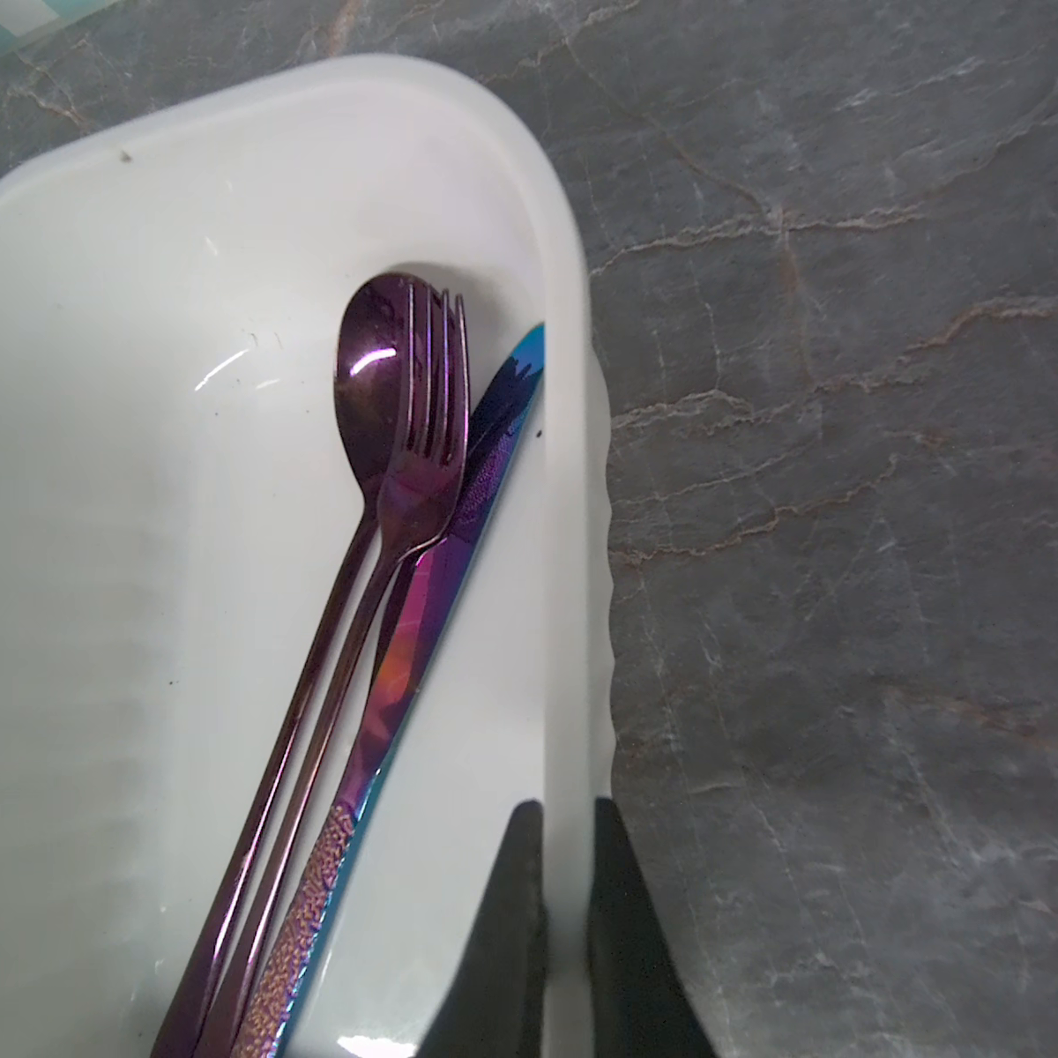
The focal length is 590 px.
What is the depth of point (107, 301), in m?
0.15
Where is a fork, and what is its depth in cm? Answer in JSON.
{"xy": [427, 465], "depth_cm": 14.4}
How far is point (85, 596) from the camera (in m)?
0.16
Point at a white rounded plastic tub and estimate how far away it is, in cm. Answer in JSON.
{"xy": [109, 504], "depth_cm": 16.4}
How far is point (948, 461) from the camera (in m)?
0.12
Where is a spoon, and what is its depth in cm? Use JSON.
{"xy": [374, 321], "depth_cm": 14.2}
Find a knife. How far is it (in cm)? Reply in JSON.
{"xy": [420, 604], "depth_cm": 14.8}
